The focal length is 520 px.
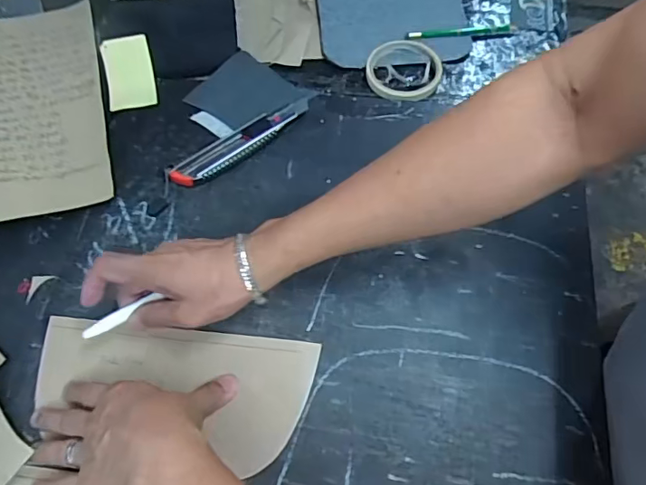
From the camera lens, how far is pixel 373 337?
460 mm

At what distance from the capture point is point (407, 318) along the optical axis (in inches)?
18.39

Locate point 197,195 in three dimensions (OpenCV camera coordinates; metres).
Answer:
(-0.130, -0.048, 0.536)

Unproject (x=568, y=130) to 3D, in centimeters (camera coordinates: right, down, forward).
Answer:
(14.9, -6.8, 31.3)

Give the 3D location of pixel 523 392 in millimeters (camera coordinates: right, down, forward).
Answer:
(168, 126, 432)

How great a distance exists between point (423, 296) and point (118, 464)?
11.20 inches

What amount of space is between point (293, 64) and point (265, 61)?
35mm

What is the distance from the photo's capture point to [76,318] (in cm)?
47.8

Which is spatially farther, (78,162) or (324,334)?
(78,162)

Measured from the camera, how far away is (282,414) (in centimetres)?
43.1

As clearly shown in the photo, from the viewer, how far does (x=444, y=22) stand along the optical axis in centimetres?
66.8

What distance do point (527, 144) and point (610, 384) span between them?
0.642ft

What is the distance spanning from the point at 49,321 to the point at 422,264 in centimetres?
35.3

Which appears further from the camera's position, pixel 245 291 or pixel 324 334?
pixel 324 334

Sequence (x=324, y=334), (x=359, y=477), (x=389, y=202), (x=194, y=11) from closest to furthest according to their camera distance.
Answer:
1. (x=389, y=202)
2. (x=359, y=477)
3. (x=324, y=334)
4. (x=194, y=11)

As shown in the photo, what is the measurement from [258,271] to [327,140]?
8.84 inches

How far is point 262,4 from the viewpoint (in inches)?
26.72

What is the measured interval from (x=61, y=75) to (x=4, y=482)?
0.41m

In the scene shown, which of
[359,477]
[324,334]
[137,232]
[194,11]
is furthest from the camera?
[194,11]

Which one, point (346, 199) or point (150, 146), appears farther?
point (150, 146)

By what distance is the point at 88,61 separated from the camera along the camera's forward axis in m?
0.56

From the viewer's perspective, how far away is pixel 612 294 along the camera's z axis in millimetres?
1427

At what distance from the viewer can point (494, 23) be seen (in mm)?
662
